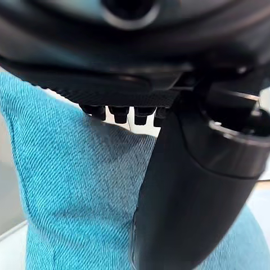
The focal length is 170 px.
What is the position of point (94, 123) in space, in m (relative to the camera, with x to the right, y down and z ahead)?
(-0.028, -0.008, 0.115)

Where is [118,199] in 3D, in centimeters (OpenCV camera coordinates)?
(-1.1, 4.3, 11.0)

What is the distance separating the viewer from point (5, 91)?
9.9 cm

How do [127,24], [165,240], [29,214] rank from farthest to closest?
1. [29,214]
2. [165,240]
3. [127,24]

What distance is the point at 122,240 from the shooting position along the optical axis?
0.10 meters

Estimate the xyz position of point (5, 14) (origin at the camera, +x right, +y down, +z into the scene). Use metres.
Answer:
(-0.030, -0.028, 0.040)

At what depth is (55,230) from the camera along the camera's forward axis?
9.3 centimetres

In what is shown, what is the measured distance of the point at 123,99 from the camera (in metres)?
0.07

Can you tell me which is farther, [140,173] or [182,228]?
[140,173]

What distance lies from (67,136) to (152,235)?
76mm

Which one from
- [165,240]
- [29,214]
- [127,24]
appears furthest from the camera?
[29,214]

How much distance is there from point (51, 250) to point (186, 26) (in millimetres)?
124

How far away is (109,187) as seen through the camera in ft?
0.36

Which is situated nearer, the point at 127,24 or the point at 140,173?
the point at 127,24

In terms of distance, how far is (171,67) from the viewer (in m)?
0.05

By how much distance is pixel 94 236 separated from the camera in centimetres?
9.9

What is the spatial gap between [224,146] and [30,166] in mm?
102

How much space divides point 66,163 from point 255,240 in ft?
0.65

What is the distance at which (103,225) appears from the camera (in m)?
0.10

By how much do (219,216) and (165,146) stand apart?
2.9cm

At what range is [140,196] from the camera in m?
0.08

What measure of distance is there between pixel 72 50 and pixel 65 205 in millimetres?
86
